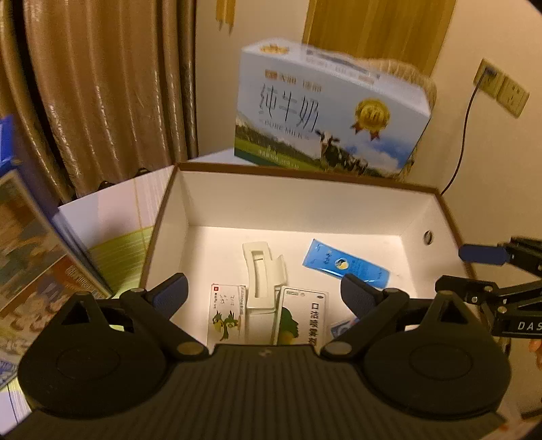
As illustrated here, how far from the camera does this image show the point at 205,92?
94.8 cm

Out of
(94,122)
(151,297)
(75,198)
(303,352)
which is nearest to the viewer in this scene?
(303,352)

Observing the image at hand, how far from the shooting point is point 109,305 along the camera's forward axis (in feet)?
0.27

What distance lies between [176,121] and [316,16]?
3.099 feet

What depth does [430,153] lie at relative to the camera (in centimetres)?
68.5

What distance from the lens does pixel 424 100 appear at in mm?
278

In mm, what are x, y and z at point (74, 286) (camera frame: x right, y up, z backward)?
(-193, -70, -197)

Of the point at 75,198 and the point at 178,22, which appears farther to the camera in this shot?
the point at 75,198

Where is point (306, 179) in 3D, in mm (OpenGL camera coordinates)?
(46, 42, -278)

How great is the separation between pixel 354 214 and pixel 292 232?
0.299 feet

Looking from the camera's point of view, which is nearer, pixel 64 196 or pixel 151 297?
pixel 151 297

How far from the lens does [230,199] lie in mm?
303

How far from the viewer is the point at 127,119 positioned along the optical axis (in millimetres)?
1031

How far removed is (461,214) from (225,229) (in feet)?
2.46

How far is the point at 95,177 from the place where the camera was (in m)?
1.12

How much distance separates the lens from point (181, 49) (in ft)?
2.83

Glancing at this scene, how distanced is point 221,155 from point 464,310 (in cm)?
43.7

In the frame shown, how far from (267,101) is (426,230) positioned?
295 mm

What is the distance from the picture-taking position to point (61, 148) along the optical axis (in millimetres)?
853

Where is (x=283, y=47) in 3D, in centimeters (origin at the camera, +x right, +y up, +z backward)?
(2.6, 25.8, -32.1)

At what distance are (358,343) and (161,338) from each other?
0.186ft

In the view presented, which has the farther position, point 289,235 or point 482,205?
point 482,205

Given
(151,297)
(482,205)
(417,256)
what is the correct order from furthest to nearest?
(482,205), (417,256), (151,297)
